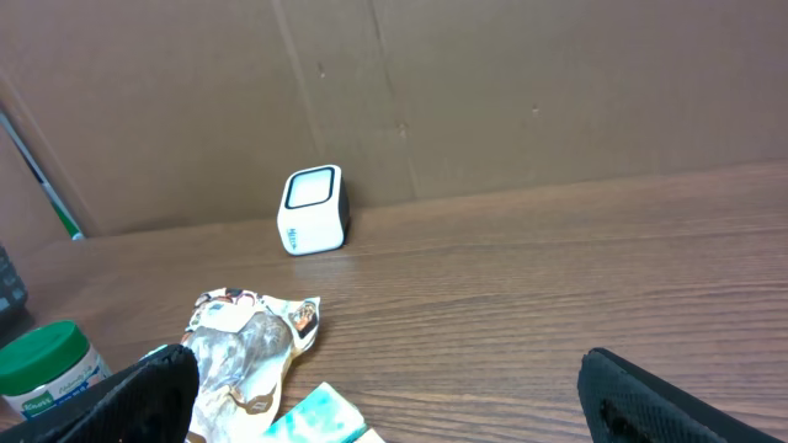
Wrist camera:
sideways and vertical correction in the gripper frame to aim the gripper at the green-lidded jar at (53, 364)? left 28.2 cm, down 17.5 cm
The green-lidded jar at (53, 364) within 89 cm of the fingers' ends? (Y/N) Y
